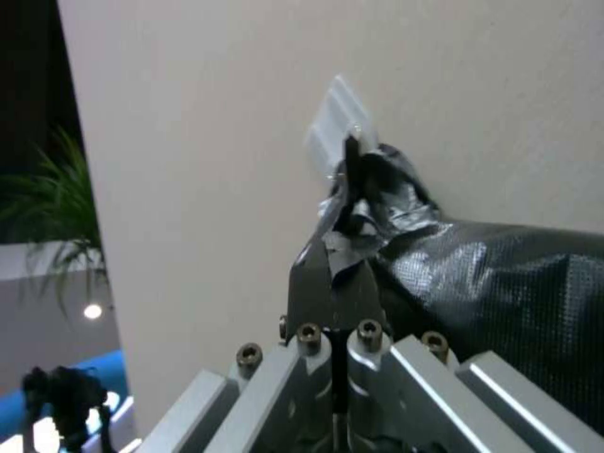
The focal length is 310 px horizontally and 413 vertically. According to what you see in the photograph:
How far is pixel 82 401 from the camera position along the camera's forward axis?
982mm

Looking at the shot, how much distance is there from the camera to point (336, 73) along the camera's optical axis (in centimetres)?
17.5

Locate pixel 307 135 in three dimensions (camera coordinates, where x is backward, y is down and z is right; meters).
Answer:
(-0.192, -0.043, 0.003)

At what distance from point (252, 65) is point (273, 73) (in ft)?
0.097

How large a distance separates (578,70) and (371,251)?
0.084 metres

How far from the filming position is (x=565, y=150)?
105mm

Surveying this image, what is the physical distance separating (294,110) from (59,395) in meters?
1.139

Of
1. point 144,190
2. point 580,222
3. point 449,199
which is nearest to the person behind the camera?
point 580,222

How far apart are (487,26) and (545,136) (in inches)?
1.56

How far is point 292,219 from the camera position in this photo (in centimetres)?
20.6

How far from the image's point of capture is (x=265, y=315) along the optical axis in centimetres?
23.3

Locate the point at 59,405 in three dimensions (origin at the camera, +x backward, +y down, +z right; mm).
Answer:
(-929, 412, -752)

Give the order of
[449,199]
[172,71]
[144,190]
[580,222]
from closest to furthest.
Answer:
[580,222] < [449,199] < [172,71] < [144,190]

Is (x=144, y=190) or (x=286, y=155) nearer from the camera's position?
(x=286, y=155)

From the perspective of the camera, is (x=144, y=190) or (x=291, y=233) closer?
(x=291, y=233)

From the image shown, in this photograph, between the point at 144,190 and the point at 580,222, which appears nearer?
the point at 580,222

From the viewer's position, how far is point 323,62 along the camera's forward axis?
0.181 metres

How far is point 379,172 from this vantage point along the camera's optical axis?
0.470 feet

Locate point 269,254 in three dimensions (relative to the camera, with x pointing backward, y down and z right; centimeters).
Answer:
(-22.6, 1.5, -2.5)

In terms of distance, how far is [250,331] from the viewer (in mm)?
251

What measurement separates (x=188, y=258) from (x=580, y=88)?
33.4 centimetres

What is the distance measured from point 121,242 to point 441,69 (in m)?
0.621

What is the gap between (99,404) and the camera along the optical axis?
1.012 meters
